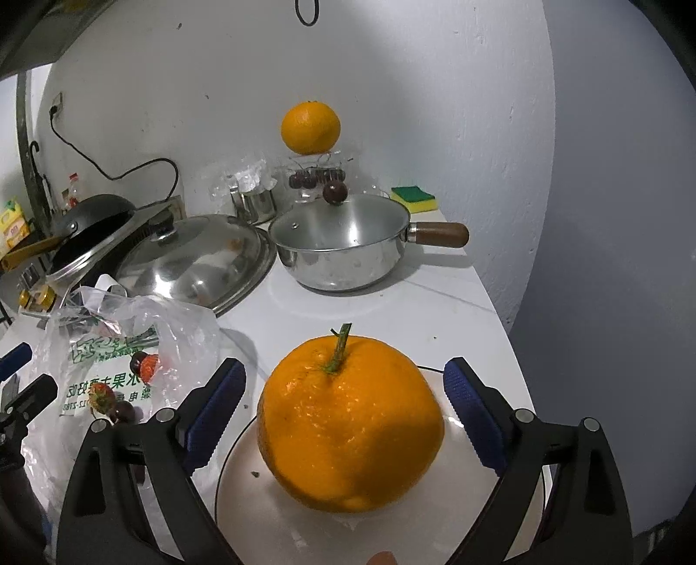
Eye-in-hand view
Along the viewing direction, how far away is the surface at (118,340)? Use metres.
I'd estimate 0.239 metres.
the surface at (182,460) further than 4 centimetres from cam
yes
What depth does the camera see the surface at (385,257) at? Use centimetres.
That's 27.0 centimetres.
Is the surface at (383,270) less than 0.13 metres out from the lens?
no
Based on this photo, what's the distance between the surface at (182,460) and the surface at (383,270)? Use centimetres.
25.2 centimetres
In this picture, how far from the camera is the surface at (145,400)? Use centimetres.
I'd say 19.1 centimetres.
